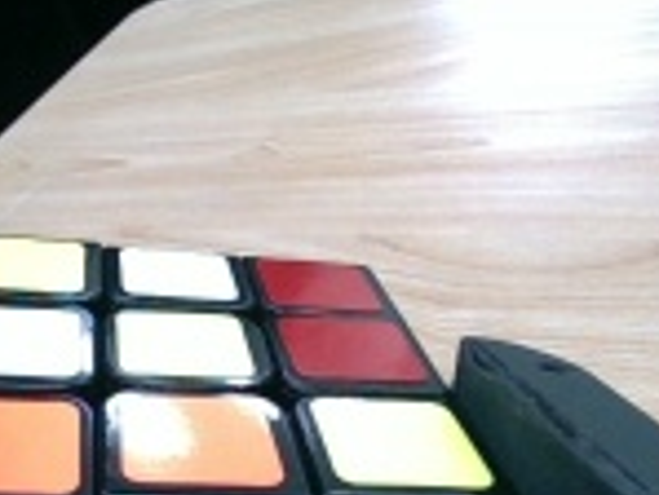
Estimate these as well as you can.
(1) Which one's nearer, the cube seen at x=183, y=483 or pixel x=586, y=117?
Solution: Pretty sure it's the cube seen at x=183, y=483.
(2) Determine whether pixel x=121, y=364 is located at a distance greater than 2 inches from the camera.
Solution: Yes
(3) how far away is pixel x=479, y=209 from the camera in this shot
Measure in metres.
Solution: The depth is 0.351 metres.
